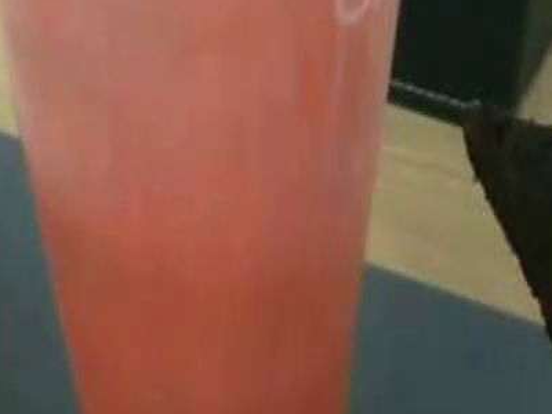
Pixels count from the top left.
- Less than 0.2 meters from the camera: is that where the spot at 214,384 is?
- yes
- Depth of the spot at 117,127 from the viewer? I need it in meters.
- About 0.093 meters from the camera.
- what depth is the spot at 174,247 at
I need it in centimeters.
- About 10.4 centimeters.
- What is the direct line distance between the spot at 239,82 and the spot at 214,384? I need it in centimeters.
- I get 4.8 centimeters.
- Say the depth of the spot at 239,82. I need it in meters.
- Somewhere near 0.090 meters.
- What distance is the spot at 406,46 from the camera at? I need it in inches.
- The depth is 12.7 inches.
